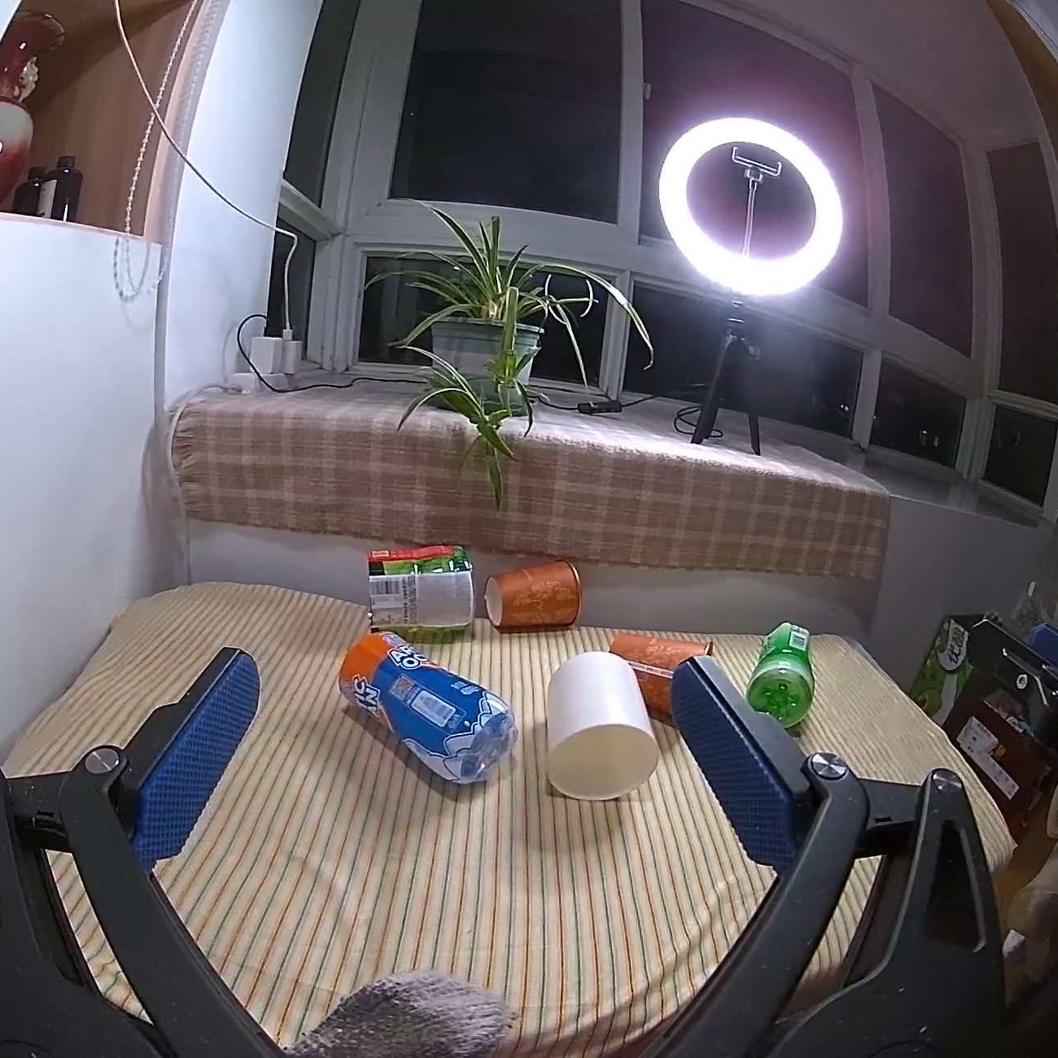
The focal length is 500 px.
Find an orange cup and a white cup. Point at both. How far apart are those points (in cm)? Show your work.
Orange cup: at (537, 596), depth ≈ 48.7 cm
White cup: at (601, 729), depth ≈ 27.6 cm
Difference across the image ≈ 5.0 cm
Depth difference = 48.7 − 27.6 = 21.1 cm
Total distance = √(difference across the image² + depth difference²) = √(5.0² + 21.1²) = 21.7 cm
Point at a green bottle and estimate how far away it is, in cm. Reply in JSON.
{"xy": [781, 688], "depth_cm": 34.8}
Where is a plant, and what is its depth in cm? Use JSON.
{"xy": [487, 288], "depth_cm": 57.5}
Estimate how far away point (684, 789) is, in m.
0.301
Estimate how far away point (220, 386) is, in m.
0.596
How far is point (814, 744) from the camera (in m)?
0.332
